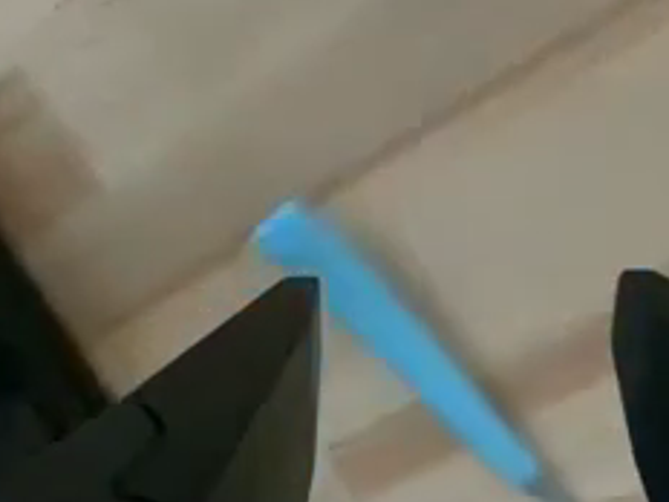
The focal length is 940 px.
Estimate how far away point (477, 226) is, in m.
0.221
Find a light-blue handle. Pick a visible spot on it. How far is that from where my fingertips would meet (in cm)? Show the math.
Where the fingertips would meet: pixel (469, 310), depth ≈ 11.0 cm
Light-blue handle: pixel (301, 240), depth ≈ 23.0 cm
Ahead = object depth − fingertip depth = 23.0 − 11.0 = 12.0 cm
Right of the fingertips ≈ -3.0 cm
Down from the fingertips ≈ 0.4 cm
Straight-line distance = √(ahead² + right² + down²) = √(12.0² + (-3.0)² + 0.4²) = 12.4 cm
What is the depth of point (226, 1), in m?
0.225
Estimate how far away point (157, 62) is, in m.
0.234
